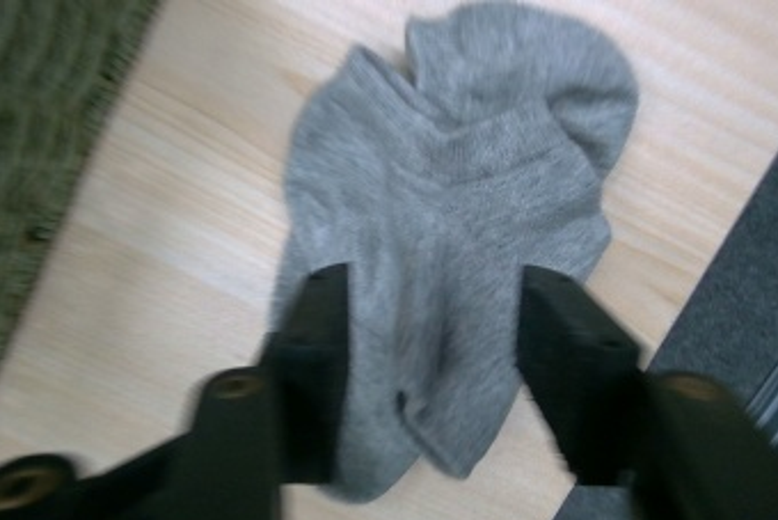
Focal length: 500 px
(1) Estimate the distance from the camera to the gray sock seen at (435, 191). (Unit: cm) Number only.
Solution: 14
